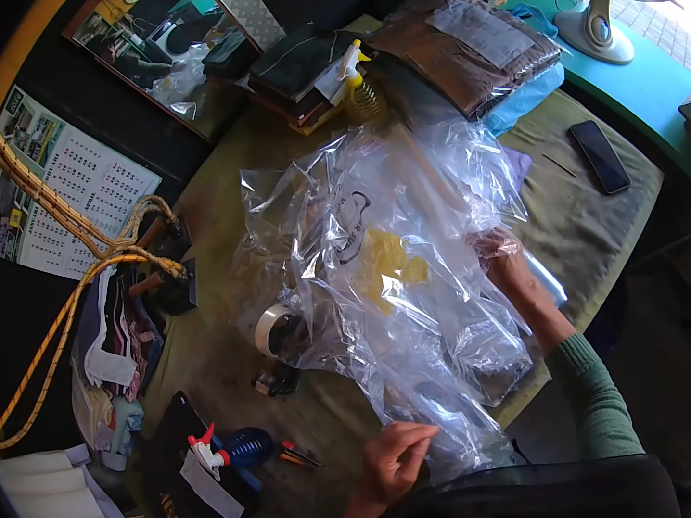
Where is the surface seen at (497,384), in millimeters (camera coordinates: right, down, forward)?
(237, 204, 400)

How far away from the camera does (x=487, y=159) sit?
47.2 centimetres

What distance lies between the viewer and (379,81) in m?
0.561

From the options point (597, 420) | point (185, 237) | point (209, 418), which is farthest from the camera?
point (185, 237)

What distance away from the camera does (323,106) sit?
591mm

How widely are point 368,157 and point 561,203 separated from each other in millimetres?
374

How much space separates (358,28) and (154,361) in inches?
42.95

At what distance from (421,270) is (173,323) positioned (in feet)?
2.157

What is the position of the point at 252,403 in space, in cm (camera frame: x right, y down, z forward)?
(-20.9, 29.7, 55.1)

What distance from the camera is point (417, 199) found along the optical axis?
0.489 meters

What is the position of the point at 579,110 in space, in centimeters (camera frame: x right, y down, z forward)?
(47.2, -33.0, 42.1)

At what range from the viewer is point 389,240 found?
41.9cm

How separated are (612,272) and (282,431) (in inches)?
27.93

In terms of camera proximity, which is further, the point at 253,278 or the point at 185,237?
the point at 185,237

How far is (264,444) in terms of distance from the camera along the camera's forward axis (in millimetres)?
490

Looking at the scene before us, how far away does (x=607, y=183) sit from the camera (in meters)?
0.390

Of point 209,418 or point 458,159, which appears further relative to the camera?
point 209,418

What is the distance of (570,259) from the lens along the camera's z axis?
404mm

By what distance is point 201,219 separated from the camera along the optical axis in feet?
2.419

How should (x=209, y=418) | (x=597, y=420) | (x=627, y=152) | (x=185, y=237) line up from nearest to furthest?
(x=597, y=420) < (x=627, y=152) < (x=209, y=418) < (x=185, y=237)

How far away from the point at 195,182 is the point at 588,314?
100.8 centimetres

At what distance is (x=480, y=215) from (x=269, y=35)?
77.6 centimetres

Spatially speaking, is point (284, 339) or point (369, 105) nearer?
point (284, 339)
